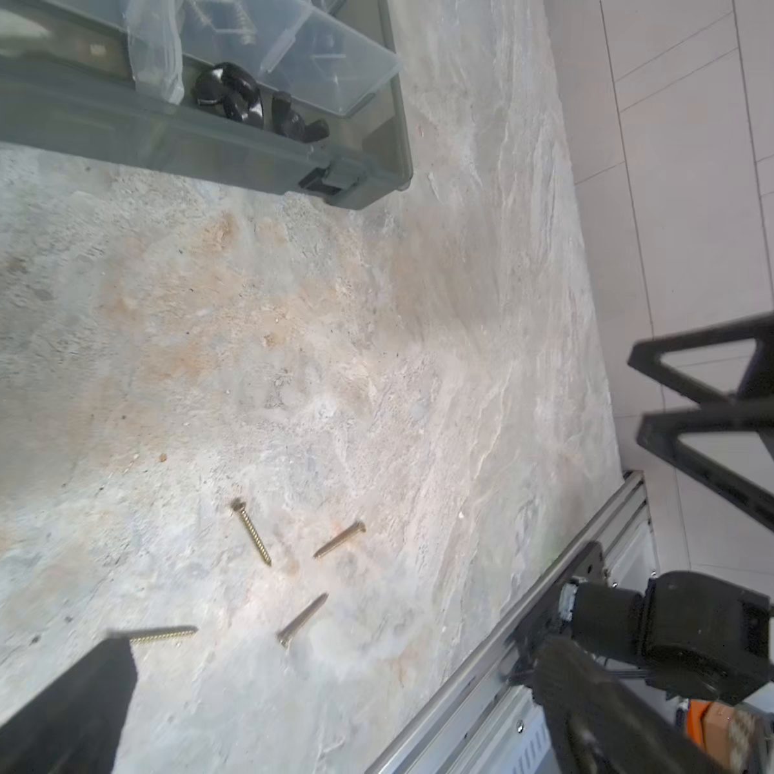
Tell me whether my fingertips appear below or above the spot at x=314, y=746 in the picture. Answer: In the picture, the fingertips are above the spot at x=314, y=746.
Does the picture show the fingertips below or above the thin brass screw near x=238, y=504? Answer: In the picture, the fingertips are below the thin brass screw near x=238, y=504.
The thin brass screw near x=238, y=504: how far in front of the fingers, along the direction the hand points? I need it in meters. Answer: I'd say 0.128 m.
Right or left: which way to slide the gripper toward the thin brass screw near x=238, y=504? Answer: From what I can see, left.
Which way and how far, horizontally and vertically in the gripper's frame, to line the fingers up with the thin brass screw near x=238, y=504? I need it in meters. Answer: The gripper should go 0.050 m left and 0.058 m down.
